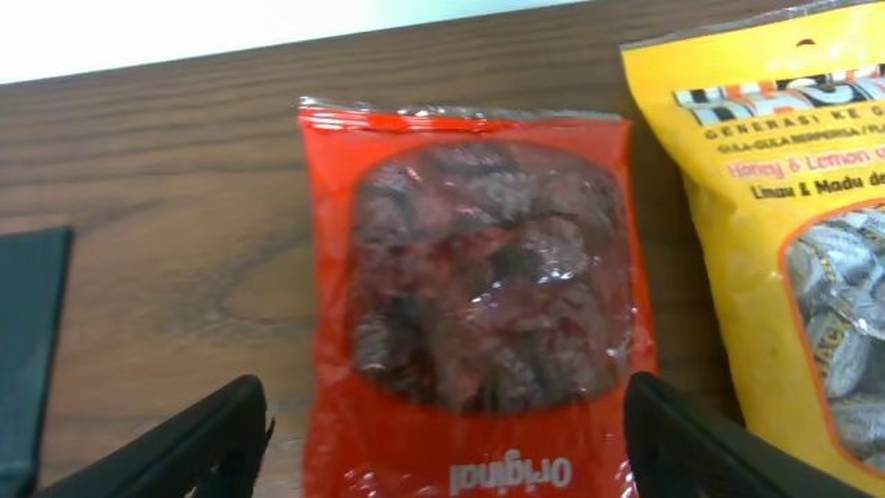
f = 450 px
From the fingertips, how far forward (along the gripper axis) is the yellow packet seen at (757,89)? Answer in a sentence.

Ignoring sideways offset, the yellow packet seen at (757,89) is ahead of the fingertips along the gripper's pointing direction by 8.9 cm.

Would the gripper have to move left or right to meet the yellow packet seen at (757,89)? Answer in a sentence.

Relative to my fingers, the yellow packet seen at (757,89) is on my right.

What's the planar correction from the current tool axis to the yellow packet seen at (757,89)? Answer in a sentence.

Aligning the claw with the yellow packet seen at (757,89) in the gripper frame takes 10.8 cm right and 5.7 cm up.

